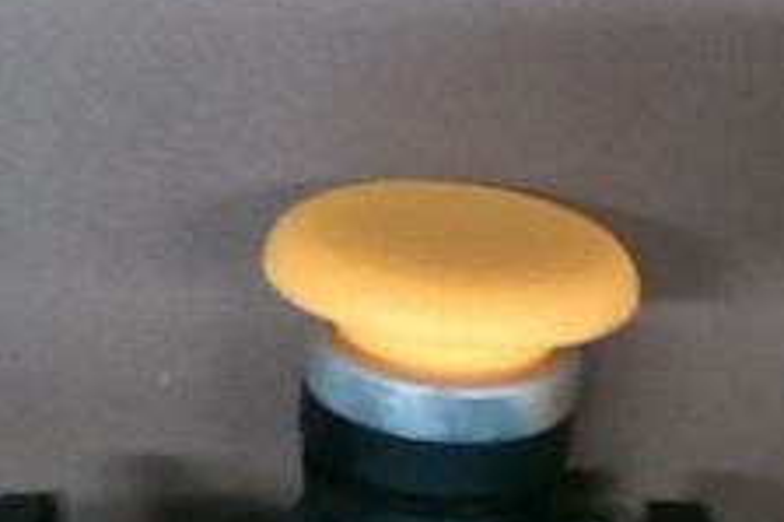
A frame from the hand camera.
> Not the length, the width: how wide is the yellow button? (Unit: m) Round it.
0.04 m
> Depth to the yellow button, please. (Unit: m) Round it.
0.13 m
